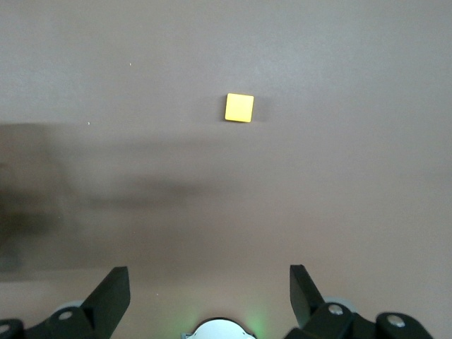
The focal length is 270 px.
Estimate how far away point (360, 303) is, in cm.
68.6
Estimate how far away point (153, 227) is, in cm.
63.8
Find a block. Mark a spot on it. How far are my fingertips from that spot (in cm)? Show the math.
Where the fingertips would meet: at (209, 270), depth ≈ 16.4 cm
Block: at (240, 106), depth ≈ 52.8 cm
Forward = object depth - fingertip depth = 52.8 - 16.4 = 36.4 cm
Right of the fingertips ≈ 3.5 cm
Down from the fingertips ≈ -18.2 cm
Straight-line distance = √(forward² + right² + down²) = √(36.4² + 3.5² + (-18.2)²) = 40.8 cm
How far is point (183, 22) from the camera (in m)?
0.525
